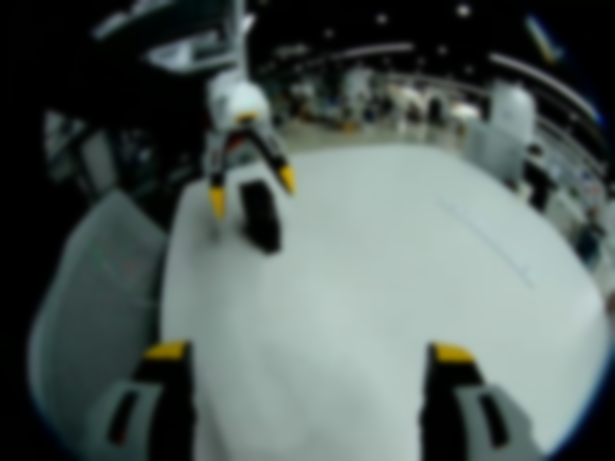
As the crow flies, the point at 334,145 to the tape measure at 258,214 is 3456 mm.
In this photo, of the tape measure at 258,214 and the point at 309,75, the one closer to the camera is the tape measure at 258,214.
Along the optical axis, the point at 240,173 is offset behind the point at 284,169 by 249 mm.
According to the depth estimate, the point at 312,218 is 358 mm from the camera.
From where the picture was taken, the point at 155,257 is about 303 mm away.
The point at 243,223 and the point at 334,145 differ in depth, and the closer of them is the point at 243,223.
